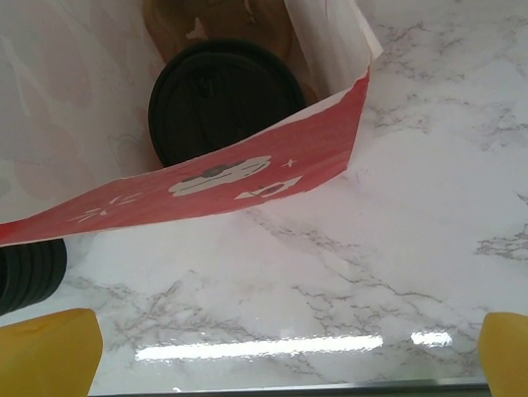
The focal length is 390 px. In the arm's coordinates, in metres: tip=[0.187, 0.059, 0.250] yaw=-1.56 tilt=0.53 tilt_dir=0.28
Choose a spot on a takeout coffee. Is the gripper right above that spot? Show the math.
Takeout coffee: pixel (224, 99)
Spot straight below the gripper: (334, 246)
Offset right in the image ≈ -0.051 m
Offset up in the image ≈ 0.089 m
Image right, in the arm's axes = (cos(yaw), sin(yaw)) = (cos(-1.56), sin(-1.56)) = (0.011, -1.000)
Image up, in the arm's axes = (-sin(yaw), cos(yaw)) = (1.000, 0.011)
Move = offset right · image right + offset up · image up = -0.051 · (0.011, -1.000) + 0.089 · (1.000, 0.011) = (0.088, 0.052) m
Target = tip + move = (0.187, 0.059) + (0.088, 0.052) = (0.275, 0.111) m
Distance to move = √(0.088² + 0.052²) = 0.102 m
Lined up (within 0.02 m)? 0.102 ≥ 0.02, so no
